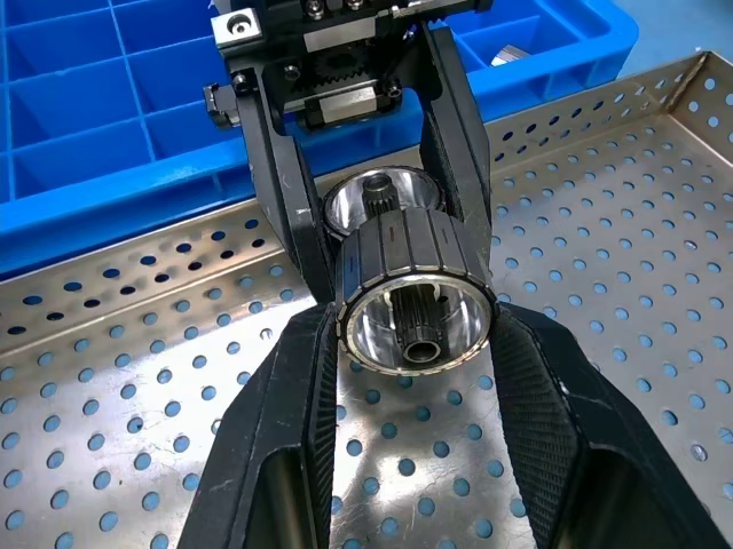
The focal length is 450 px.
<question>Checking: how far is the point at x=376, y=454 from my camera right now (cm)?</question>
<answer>approximately 16.5 centimeters</answer>
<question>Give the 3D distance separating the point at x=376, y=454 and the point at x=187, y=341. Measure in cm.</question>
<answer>approximately 8.9 centimeters</answer>
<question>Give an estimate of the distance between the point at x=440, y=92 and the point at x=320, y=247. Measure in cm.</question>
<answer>approximately 5.9 centimeters</answer>
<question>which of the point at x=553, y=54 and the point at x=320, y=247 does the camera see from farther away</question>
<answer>the point at x=553, y=54</answer>
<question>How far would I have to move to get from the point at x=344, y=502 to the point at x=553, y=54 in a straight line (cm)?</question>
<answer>approximately 21.0 centimeters</answer>
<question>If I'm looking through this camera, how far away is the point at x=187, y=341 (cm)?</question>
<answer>approximately 18.6 centimeters</answer>
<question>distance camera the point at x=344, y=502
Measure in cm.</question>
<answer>approximately 15.6 centimeters</answer>
